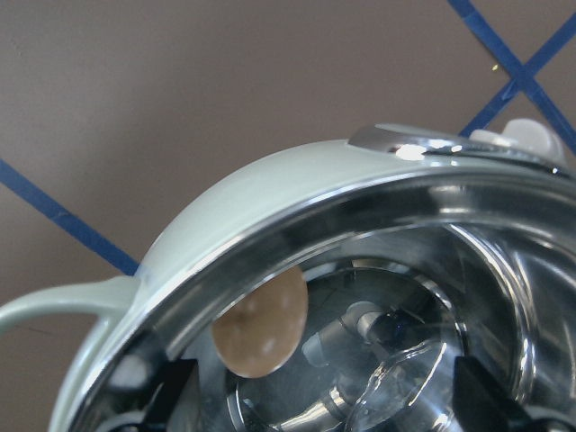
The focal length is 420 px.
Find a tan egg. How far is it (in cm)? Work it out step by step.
Position in the image: (256, 335)
Edge pixels: (222, 360), (307, 300)
Size in pixels = √((307 − 222)² + (360 − 300)²) = 104 px
Actual size ≈ 4.2 cm
Distance = focal length × actual size / size in pixels = 420 × 4.2 / 104 = 17.0 cm
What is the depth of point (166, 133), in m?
0.23
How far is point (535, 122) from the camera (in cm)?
25.0
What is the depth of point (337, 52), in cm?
23.1
